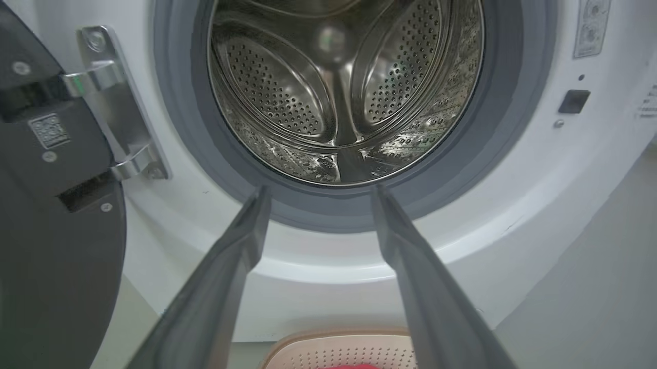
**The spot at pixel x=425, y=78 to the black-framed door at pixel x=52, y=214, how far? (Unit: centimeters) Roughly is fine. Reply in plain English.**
The black-framed door at pixel x=52, y=214 lies at a distance from the spot at pixel x=425, y=78 of about 68 centimeters.

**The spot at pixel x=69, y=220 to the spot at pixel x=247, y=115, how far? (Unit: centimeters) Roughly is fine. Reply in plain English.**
The spot at pixel x=247, y=115 lies at a distance from the spot at pixel x=69, y=220 of about 50 centimeters.

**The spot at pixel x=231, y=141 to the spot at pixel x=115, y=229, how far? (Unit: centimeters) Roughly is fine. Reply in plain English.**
The spot at pixel x=115, y=229 lies at a distance from the spot at pixel x=231, y=141 of about 15 centimeters.

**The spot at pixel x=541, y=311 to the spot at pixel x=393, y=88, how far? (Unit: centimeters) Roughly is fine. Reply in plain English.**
The spot at pixel x=393, y=88 lies at a distance from the spot at pixel x=541, y=311 of about 62 centimeters.

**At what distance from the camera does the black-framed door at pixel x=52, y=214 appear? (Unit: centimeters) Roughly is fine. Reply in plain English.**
The estimated depth of the black-framed door at pixel x=52, y=214 from the camera is 17 centimeters.

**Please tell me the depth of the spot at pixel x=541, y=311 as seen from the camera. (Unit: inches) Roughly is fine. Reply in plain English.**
The estimated depth of the spot at pixel x=541, y=311 from the camera is 21 inches.

